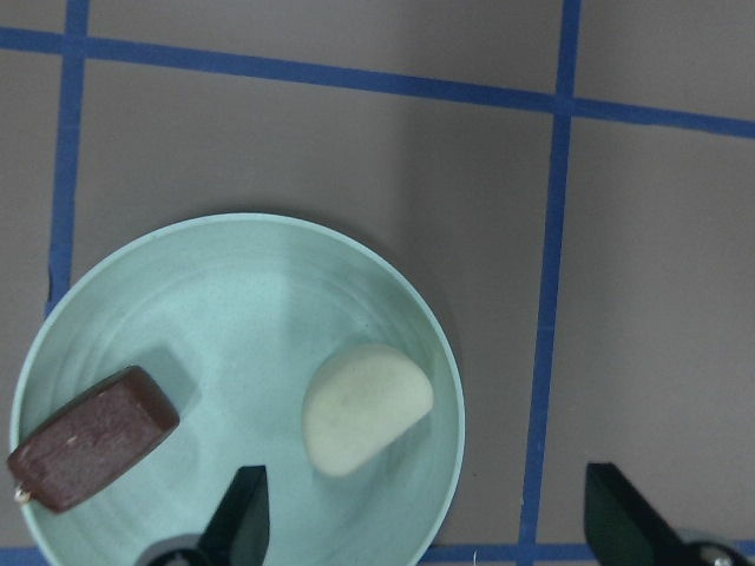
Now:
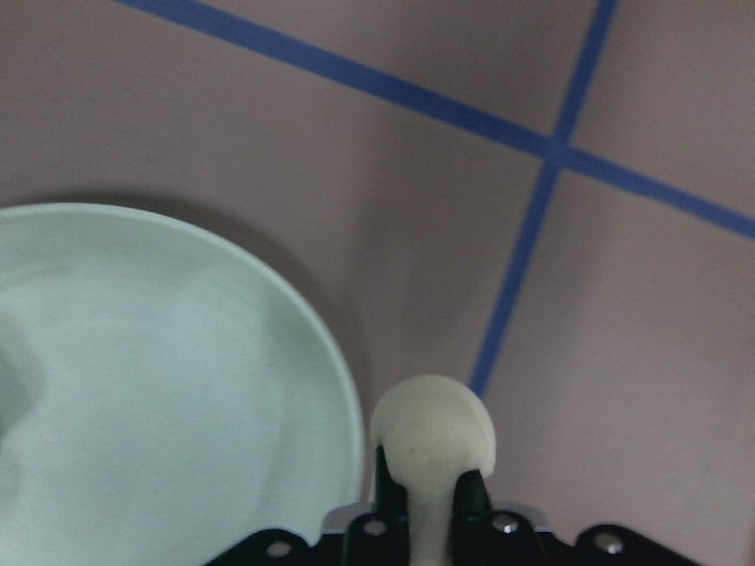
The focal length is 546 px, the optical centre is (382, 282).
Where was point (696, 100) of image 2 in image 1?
[677, 34]
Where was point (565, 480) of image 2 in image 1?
[649, 389]
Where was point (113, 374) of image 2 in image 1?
[249, 353]
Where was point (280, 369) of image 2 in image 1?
[376, 327]
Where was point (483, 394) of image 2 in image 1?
[555, 323]
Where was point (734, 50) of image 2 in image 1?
out of view
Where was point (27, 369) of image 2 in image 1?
[186, 360]
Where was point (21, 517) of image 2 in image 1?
[199, 482]
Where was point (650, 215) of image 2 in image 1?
[663, 138]
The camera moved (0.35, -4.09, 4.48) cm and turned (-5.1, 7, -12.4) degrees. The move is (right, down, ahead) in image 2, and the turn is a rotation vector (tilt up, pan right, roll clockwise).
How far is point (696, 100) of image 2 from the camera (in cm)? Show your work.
Match in image 1: (677, 34)
Lens distortion: small
Without the rotation = (677, 34) rotated by (5.1, -7, 12.4) degrees = (655, 53)
Shift in y = 53 - 100 = -47 px
Pixels from centre = 53 - 282 = -229 px
Depth = (focal length * move down - pixels from centre * move ahead) / shift = (546 * (-4.09) - (-229) * 4.48) / (-47) = (-2233.14 - (-1025.92)) / (-47) = -1207.22 / (-47) = 25.7 cm
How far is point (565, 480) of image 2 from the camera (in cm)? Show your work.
Match in image 1: (649, 389)
Lens distortion: small
Without the rotation = (649, 389) rotated by (5.1, -7, 12.4) degrees = (546, 380)
Shift in y = 380 - 480 = -100 px
Pixels from centre = 380 - 282 = 98 px
Depth = (focal length * move down - pixels from centre * move ahead) / shift = (546 * (-4.09) - 98 * 4.48) / (-100) = (-2233.14 - 439.04) / (-100) = -2672.18 / (-100) = 26.7 cm
